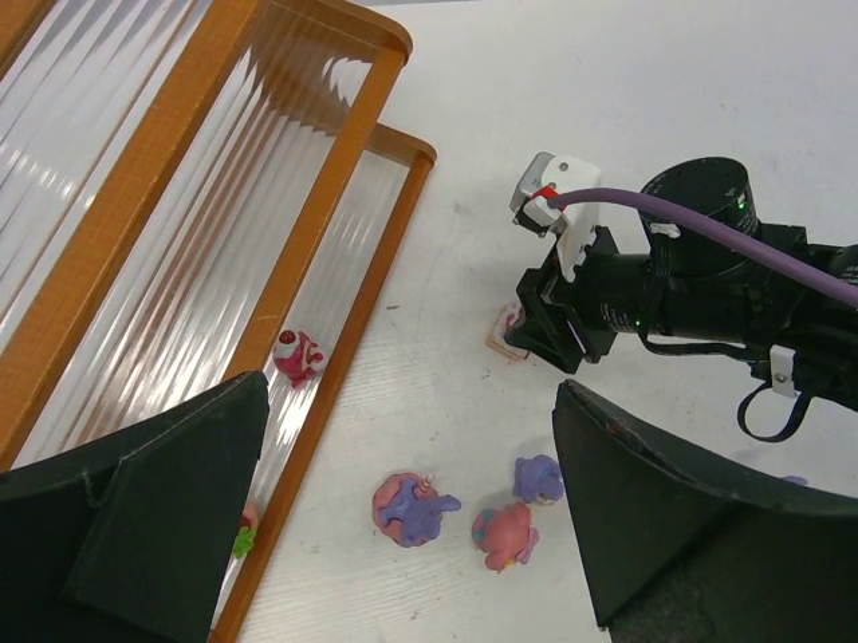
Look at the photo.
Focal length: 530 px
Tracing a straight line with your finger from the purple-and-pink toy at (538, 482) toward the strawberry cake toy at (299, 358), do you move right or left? left
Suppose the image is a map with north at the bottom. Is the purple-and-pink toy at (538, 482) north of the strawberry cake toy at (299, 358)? yes
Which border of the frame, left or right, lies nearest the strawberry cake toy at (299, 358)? left
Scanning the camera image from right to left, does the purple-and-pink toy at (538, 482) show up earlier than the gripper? yes
